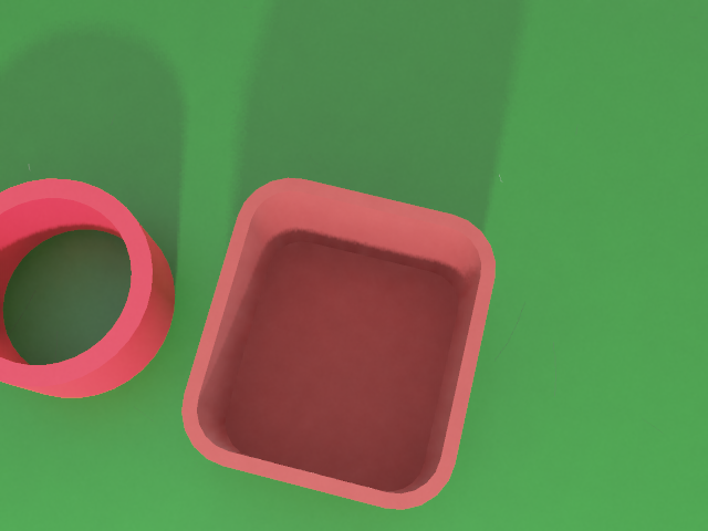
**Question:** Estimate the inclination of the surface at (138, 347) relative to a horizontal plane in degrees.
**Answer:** 90

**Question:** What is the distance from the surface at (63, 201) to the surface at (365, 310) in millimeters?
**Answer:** 150

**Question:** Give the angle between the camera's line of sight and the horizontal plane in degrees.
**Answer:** 75

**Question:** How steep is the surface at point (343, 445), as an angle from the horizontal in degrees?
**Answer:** 0

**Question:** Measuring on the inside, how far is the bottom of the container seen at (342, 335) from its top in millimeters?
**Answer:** 74

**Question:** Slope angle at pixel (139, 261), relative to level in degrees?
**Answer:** 0

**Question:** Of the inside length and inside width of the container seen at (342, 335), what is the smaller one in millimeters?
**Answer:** 96

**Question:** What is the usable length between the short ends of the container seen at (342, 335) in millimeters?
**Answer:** 108

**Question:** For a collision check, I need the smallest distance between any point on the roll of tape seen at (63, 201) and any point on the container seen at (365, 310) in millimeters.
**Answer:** 34

